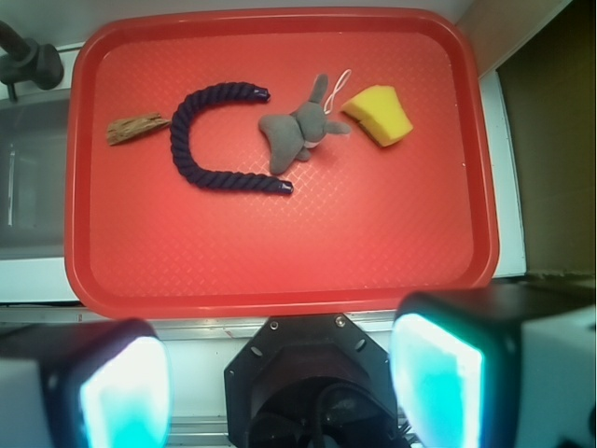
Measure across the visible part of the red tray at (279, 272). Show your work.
Physical size: about 40.7 cm
Edge pixels: (67, 169), (487, 155)
Size in pixels = sqrt((487 - 67)^2 + (169 - 155)^2) = 420 px
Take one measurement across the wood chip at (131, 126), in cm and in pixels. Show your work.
Physical size: about 5.8 cm
Edge pixels: (106, 135), (162, 117)
Size in pixels = sqrt((162 - 106)^2 + (135 - 117)^2) = 59 px
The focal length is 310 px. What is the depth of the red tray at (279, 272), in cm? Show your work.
Depth = focal length * physical size / size in pixels = 310 * 40.7 / 420 = 30.0 cm
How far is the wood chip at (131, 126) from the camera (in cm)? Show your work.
Depth = focal length * physical size / size in pixels = 310 * 5.8 / 59 = 30.5 cm
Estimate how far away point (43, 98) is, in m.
0.310
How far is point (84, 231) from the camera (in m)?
0.287
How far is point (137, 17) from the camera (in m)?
0.299
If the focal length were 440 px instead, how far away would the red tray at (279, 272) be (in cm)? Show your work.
Depth = focal length * physical size / size in pixels = 440 * 40.7 / 420 = 42.6 cm
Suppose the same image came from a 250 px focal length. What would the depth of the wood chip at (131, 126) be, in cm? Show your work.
Depth = focal length * physical size / size in pixels = 250 * 5.8 / 59 = 24.6 cm
